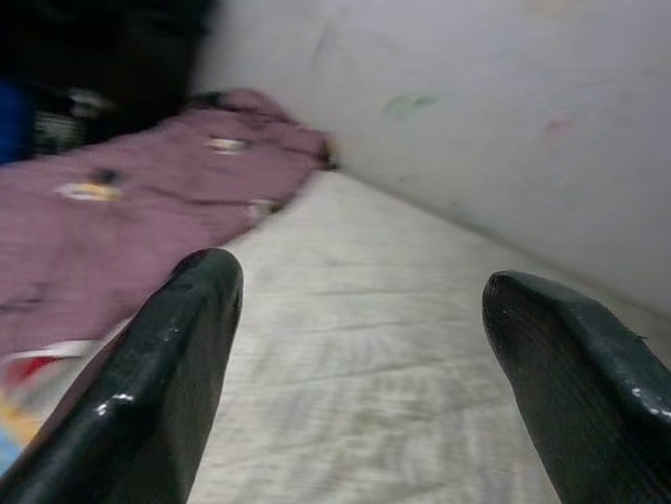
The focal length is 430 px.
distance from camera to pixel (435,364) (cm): 75.1
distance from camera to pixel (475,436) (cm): 64.0
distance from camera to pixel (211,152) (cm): 110.5
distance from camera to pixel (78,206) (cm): 76.1
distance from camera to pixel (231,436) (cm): 50.6
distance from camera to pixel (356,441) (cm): 55.9
